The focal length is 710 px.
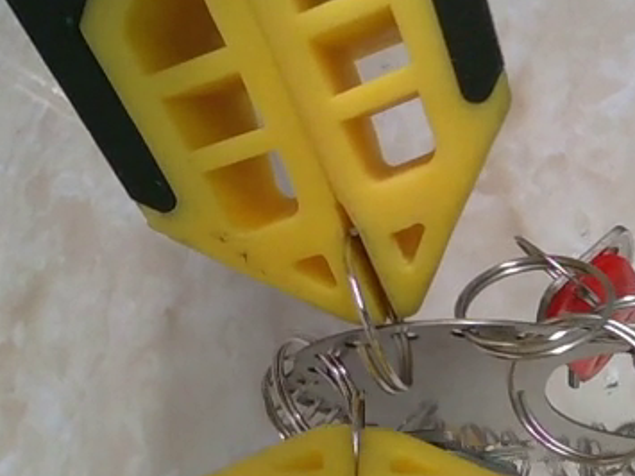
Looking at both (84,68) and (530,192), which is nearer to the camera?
(84,68)

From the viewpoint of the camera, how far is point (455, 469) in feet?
0.258

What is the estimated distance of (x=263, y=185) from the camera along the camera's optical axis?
4.27 inches

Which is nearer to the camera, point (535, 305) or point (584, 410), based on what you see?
point (584, 410)

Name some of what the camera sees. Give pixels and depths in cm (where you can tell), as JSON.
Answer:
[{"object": "table", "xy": [61, 308], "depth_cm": 44.6}, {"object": "keyring", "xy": [567, 340]}]

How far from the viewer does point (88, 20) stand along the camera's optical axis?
0.285 ft

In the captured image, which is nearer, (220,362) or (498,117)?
(498,117)

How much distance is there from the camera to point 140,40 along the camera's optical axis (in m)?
0.089

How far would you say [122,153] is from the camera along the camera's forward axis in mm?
94

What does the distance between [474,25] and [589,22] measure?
26.3 centimetres

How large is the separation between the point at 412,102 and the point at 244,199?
10.20 inches

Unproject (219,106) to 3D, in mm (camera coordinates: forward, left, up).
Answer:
(101, 14, 19)

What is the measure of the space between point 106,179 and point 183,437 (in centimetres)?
18.9

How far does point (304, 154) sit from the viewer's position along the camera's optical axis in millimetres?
92

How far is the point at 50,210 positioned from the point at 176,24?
0.427 metres

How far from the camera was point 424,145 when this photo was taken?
335 millimetres

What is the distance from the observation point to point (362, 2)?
0.268 ft

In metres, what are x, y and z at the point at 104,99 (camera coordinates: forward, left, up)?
(0.091, 0.027, 0.018)
